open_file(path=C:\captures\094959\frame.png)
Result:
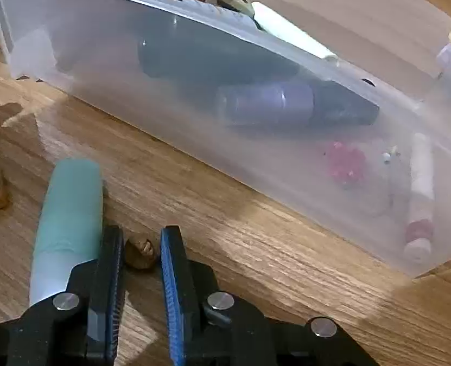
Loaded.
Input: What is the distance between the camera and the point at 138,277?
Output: Looks like 12.1 cm.
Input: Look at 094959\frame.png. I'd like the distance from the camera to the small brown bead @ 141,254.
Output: I'd estimate 12.1 cm.
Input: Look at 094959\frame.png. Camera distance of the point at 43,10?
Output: About 11.4 cm.
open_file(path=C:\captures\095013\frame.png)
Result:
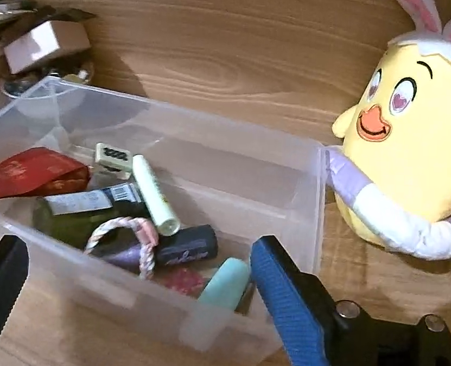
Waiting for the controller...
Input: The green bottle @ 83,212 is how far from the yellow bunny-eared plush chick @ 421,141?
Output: About 23.6 cm.
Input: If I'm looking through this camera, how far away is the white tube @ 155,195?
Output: Roughly 24.2 cm.
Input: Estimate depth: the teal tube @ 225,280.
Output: Somewhere near 22.5 cm.
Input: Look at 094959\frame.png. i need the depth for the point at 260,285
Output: It's roughly 13.0 cm from the lens.
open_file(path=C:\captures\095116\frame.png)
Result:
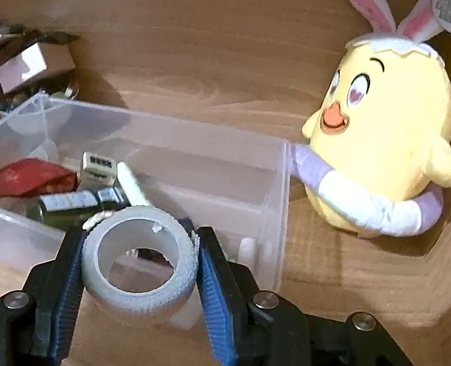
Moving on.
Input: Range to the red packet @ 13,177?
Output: Estimated at 23.9 cm.
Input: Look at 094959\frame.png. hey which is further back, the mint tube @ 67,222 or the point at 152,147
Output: I think the point at 152,147.
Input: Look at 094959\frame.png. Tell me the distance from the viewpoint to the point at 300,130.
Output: Close to 11.3 cm.
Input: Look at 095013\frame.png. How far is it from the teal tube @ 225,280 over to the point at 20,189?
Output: Just about 15.7 cm.
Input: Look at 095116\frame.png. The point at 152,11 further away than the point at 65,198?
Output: Yes
